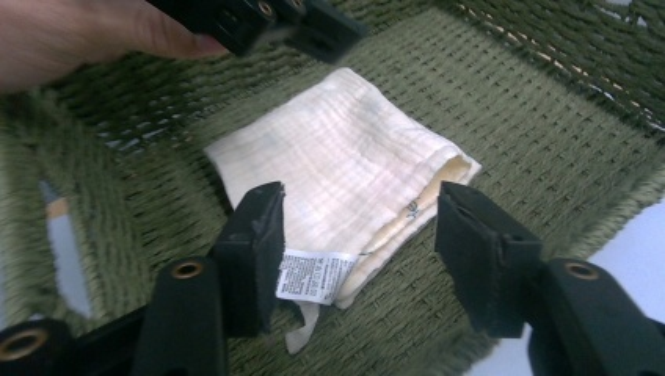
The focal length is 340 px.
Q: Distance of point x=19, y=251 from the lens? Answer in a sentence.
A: Point x=19, y=251 appears at a camera distance of 11.2 cm.
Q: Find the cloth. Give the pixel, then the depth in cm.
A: x=337, y=168, 23.9 cm
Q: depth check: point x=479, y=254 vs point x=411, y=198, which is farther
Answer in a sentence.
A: When point x=479, y=254 and point x=411, y=198 are compared by camera distance, the farther is point x=411, y=198.
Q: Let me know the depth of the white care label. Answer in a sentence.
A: From the viewpoint of this photo, the white care label is 19.3 cm away.
